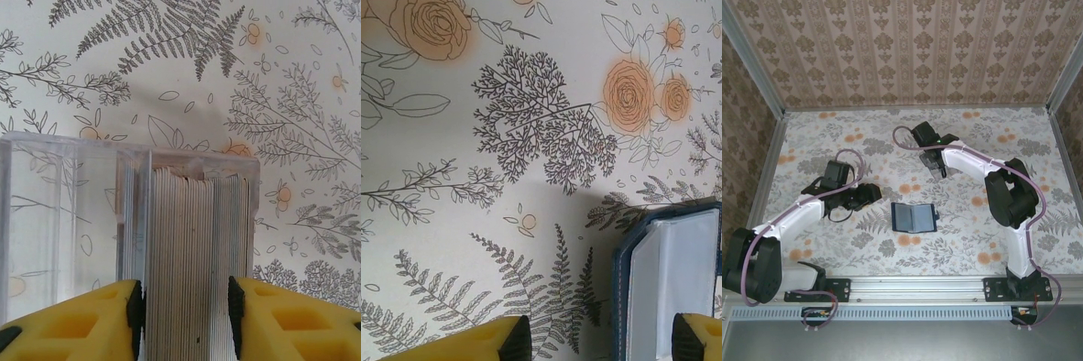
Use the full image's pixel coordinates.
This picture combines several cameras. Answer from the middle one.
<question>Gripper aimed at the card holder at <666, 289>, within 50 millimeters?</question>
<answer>no</answer>
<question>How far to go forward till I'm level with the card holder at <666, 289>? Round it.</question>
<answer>11 centimeters</answer>
